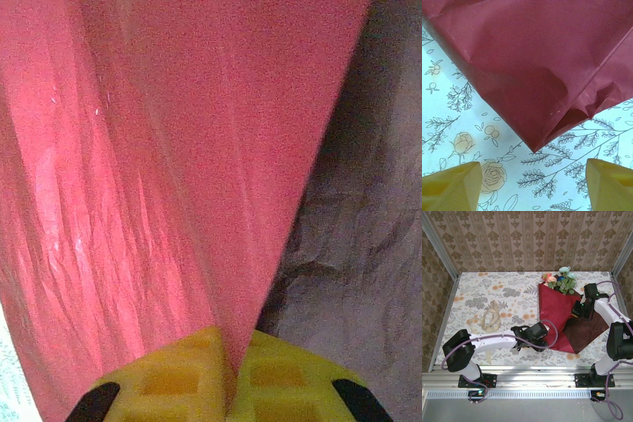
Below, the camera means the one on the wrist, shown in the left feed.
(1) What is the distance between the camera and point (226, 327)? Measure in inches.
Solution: Approximately 3.4 in.
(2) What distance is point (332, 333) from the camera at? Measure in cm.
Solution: Approximately 17.5 cm.
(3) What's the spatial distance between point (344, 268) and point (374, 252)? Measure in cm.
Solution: Approximately 1.6 cm.
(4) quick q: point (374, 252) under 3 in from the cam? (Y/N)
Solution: N.
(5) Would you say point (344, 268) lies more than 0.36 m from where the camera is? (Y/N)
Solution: N.
